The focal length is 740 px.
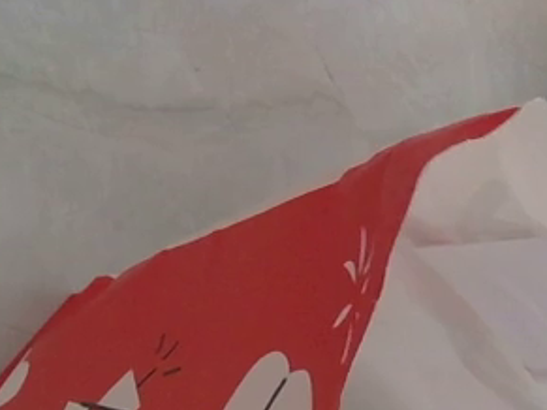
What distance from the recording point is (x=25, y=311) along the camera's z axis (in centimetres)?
30.7

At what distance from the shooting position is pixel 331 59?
0.405 m

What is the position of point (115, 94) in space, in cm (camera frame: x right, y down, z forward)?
(-7.1, -5.0, 34.1)

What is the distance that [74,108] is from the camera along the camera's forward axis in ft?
1.083

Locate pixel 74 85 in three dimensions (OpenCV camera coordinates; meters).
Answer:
(-0.087, -0.053, 0.332)

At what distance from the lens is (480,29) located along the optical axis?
1.535 ft

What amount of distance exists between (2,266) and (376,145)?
20.6 centimetres

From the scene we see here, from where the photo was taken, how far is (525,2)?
49.5 cm

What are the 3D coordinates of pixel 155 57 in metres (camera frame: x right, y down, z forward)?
(-0.055, -0.070, 0.353)

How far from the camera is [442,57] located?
0.447 meters

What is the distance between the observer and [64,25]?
1.096ft

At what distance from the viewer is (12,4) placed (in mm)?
324

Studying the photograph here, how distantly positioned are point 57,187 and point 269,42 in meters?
0.135

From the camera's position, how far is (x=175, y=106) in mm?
354

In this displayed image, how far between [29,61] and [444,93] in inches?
9.47
